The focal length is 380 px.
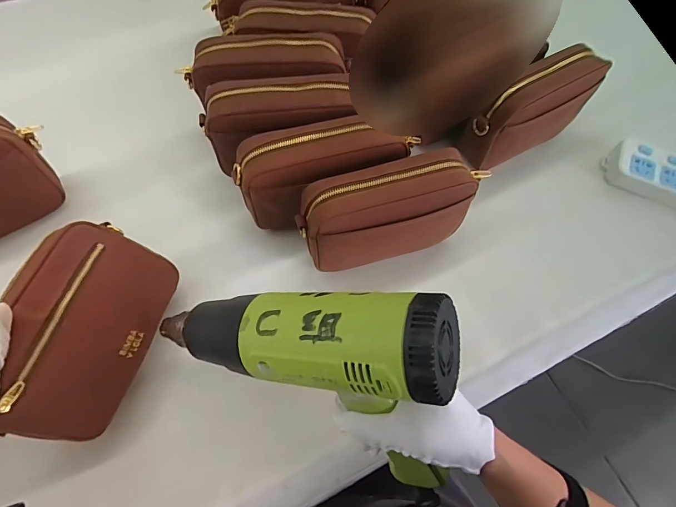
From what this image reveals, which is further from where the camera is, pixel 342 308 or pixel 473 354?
pixel 473 354

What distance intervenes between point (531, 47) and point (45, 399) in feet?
2.08

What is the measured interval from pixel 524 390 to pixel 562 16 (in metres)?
1.10

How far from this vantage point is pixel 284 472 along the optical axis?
38.1cm

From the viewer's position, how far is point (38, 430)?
326mm

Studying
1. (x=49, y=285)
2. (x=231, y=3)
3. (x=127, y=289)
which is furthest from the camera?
(x=231, y=3)

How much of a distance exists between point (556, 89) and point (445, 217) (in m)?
0.20

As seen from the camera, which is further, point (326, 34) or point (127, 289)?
point (326, 34)

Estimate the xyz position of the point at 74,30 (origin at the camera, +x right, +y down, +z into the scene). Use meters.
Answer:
(-0.434, -0.366, 0.625)

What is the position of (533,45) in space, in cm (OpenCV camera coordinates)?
(23.9, -25.4, 46.3)

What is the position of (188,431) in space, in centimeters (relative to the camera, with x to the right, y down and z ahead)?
(-15.8, 18.7, 40.1)

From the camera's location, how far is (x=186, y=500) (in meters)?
0.38

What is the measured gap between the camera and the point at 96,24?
62.7 centimetres

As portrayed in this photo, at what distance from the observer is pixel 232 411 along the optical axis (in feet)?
1.32

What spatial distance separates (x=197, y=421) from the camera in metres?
0.40

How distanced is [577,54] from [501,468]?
1.531ft

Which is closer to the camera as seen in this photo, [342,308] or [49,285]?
[342,308]

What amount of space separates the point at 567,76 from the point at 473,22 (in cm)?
13.7

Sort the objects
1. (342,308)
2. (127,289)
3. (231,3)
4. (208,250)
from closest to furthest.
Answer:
(342,308)
(127,289)
(208,250)
(231,3)

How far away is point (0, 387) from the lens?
0.31 meters

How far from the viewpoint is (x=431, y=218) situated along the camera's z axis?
0.42 meters

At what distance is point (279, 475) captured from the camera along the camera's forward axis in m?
0.38

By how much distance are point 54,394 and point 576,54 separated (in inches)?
25.97
